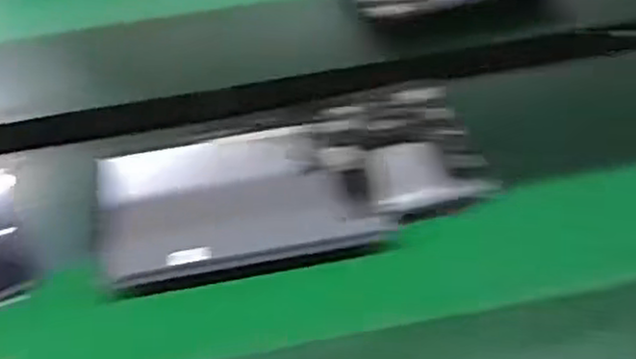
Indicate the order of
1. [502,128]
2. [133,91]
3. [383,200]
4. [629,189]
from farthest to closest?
[133,91] > [502,128] > [629,189] > [383,200]

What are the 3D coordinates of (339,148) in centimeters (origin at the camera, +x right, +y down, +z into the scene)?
(2.0, -3.0, 69.1)

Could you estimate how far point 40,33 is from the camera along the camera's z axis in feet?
3.088

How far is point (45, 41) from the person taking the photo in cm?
95.1

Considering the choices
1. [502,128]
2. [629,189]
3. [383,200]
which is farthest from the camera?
[502,128]

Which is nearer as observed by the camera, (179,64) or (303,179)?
(303,179)

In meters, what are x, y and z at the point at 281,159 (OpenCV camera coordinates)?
(-0.035, -0.019, 0.689)

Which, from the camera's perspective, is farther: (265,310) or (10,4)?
(10,4)

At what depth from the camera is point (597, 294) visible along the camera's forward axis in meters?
0.575

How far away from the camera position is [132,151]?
2.289 ft

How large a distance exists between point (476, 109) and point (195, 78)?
1.278 feet

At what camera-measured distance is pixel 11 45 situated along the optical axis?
3.069ft

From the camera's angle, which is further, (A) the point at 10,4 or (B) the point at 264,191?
(A) the point at 10,4

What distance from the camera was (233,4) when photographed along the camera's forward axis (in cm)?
97.9

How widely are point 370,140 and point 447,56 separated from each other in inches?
10.44

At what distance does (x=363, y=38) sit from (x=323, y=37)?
0.055 meters

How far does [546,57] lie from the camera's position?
2.838ft

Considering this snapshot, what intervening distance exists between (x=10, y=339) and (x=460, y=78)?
0.599 meters

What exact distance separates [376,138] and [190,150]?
0.180 metres

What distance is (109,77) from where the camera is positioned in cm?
99.0

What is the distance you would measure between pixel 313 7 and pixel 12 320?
0.569 meters

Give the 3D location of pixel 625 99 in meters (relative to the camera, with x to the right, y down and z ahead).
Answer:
(0.356, -0.092, 0.828)

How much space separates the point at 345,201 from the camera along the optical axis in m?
0.665
